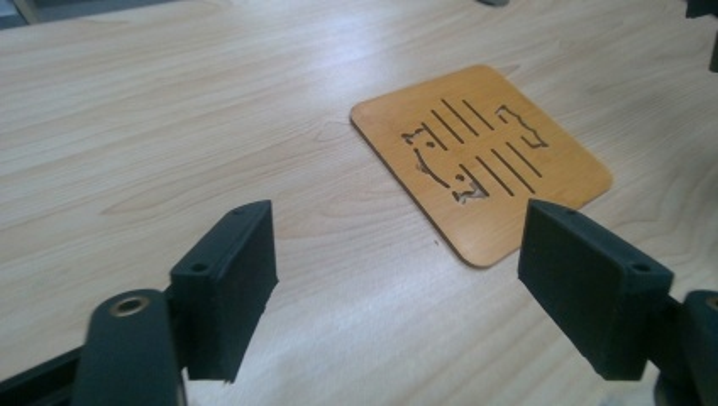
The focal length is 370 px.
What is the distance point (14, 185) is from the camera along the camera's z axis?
0.193 m

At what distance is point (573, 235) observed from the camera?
82mm

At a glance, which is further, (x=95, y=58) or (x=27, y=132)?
(x=95, y=58)

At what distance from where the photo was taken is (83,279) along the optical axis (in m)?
0.172

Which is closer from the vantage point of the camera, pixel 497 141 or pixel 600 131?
pixel 497 141

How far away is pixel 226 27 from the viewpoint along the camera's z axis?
29.2cm

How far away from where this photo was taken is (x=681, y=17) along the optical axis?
415 millimetres

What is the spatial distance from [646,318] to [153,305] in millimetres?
91

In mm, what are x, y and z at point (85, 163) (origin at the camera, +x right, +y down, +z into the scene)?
(-156, -22, 207)

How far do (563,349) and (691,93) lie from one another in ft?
0.992

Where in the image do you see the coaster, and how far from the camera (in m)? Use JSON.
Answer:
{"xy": [483, 159], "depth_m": 0.246}

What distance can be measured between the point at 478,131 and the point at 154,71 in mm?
231

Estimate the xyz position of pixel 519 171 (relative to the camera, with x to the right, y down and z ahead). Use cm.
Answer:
(10.6, -2.1, 24.5)

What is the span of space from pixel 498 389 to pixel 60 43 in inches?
13.88

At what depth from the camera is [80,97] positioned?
0.232m

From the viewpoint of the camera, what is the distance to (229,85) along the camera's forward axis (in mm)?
257

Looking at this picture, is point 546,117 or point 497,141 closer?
point 497,141

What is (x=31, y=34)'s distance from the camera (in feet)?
0.846
